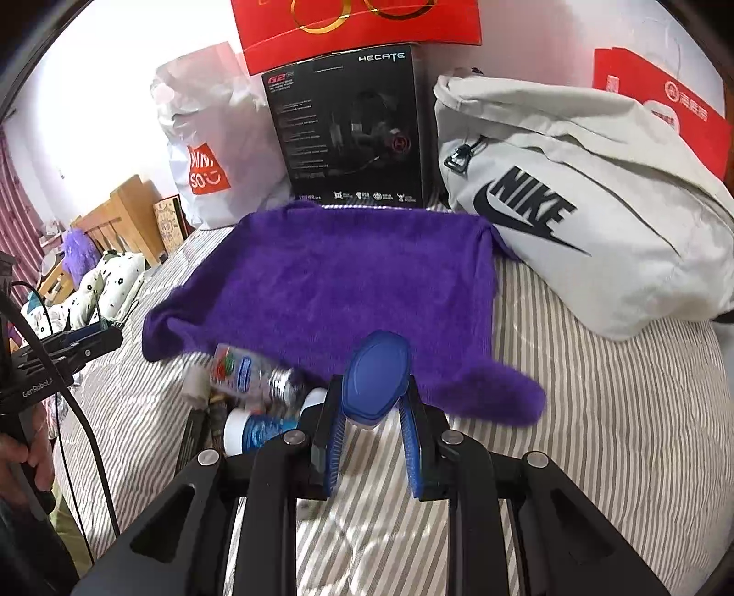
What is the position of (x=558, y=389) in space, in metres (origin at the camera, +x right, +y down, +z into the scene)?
(0.148, 0.063, 0.185)

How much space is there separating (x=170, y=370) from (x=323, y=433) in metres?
0.274

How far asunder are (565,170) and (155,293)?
553 millimetres

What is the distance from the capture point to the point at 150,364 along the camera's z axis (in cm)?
25.7

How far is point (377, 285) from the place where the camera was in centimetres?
27.9

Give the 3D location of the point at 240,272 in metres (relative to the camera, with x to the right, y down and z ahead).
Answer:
(-0.169, -0.050, 0.330)

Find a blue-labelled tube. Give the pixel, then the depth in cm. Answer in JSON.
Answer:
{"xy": [257, 431], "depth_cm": 15.6}

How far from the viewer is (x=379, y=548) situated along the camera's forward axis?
0.133 metres

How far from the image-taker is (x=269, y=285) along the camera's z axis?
30.4 cm

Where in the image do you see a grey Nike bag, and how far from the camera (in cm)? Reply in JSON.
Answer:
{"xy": [574, 192], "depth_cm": 17.6}

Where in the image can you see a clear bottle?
[250,372]

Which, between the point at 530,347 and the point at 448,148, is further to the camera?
the point at 448,148

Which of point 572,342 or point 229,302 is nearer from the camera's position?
point 572,342

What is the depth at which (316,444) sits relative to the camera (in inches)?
2.73

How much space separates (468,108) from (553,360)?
252 millimetres

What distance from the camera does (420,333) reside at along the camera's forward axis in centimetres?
23.6

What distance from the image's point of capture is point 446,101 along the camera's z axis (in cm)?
22.4

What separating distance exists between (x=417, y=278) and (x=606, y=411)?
0.716 ft

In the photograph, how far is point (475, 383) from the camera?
0.533ft
